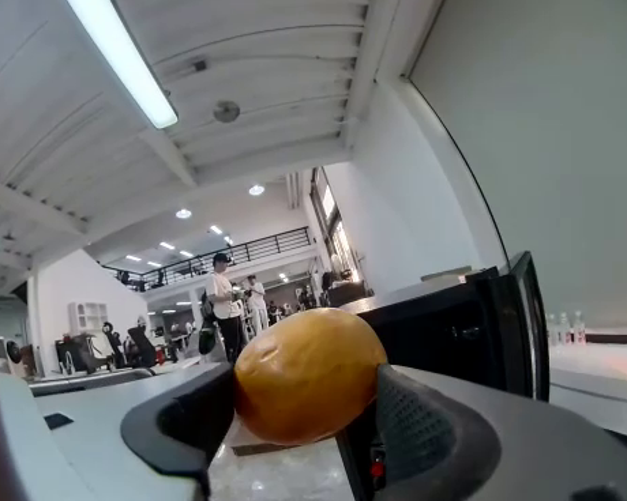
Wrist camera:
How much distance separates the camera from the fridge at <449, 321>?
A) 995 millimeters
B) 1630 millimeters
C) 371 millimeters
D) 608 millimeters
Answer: C
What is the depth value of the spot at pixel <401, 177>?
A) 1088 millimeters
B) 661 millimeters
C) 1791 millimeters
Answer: C
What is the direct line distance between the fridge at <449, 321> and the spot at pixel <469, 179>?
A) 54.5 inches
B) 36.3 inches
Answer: A
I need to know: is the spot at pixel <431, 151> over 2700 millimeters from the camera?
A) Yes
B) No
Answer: B
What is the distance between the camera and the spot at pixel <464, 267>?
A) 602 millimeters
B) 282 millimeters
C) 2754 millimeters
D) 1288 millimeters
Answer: D
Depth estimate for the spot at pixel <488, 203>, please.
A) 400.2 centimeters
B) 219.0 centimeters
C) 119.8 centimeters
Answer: C
